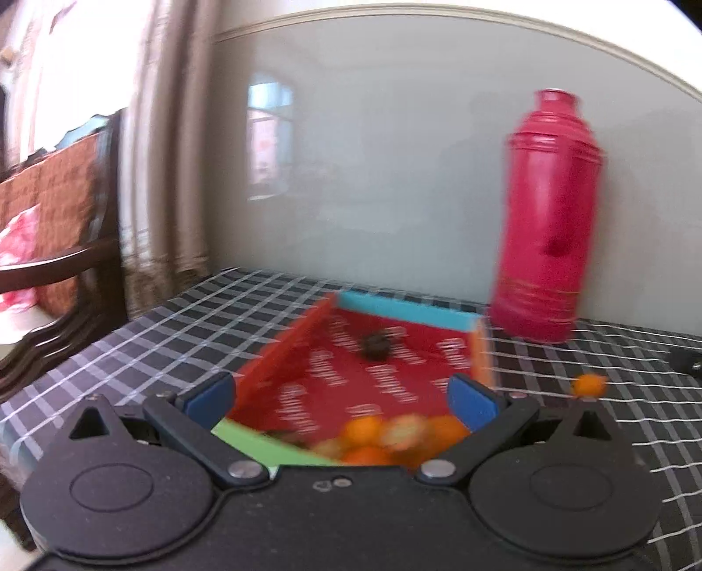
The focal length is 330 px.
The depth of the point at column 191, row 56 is 46.2cm.
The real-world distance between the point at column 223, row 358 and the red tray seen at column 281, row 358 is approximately 10.1cm.
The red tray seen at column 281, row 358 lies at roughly 26.4cm from the camera.
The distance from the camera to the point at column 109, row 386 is 25.5cm.
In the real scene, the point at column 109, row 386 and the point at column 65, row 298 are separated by 57.5cm, point to point.
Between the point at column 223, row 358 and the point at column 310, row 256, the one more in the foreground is the point at column 223, row 358.
